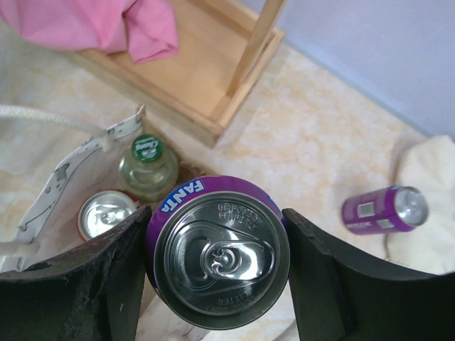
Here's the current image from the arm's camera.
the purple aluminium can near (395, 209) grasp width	6.1 cm
